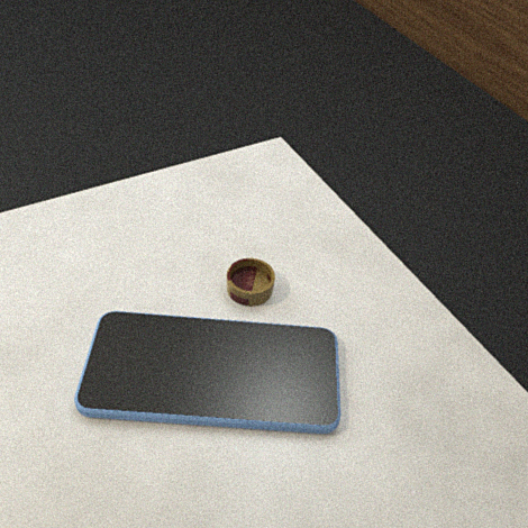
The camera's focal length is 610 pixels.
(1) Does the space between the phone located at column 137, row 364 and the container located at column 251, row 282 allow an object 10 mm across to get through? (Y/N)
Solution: Y
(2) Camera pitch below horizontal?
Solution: ~46°
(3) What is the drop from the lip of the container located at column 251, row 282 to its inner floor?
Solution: ~11 mm
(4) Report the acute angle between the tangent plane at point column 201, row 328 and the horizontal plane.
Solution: ~0°
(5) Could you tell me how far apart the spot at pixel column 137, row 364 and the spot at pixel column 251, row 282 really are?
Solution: ~105 mm
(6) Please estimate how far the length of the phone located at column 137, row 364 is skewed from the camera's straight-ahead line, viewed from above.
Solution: ~89°
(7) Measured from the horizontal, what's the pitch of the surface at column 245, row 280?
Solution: ~0°
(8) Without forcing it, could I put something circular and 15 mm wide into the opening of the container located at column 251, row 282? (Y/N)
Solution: Y
